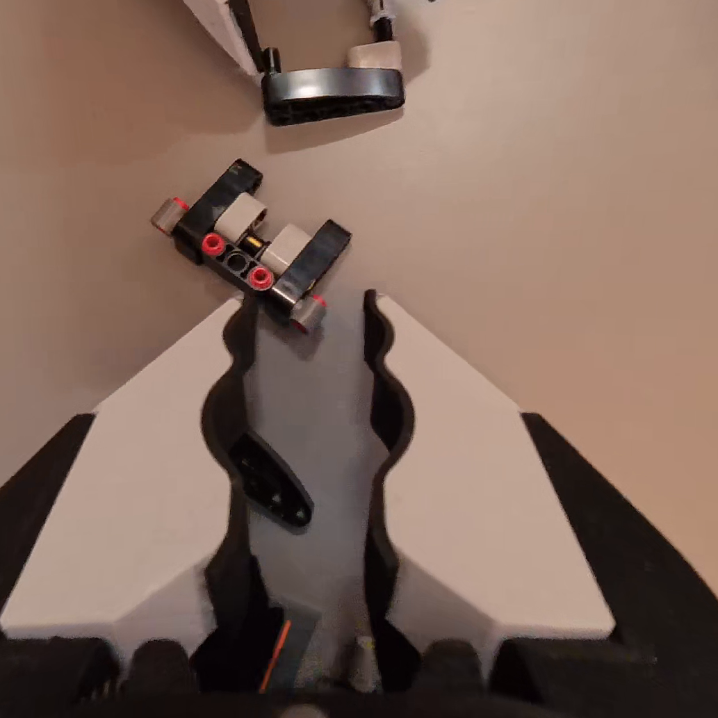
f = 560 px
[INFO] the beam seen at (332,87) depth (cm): 15.1
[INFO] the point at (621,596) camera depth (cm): 7.0
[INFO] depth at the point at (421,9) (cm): 16.4
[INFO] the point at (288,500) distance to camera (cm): 15.5
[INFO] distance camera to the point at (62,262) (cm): 16.4
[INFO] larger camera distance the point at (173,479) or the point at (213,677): point at (213,677)
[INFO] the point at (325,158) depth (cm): 16.4
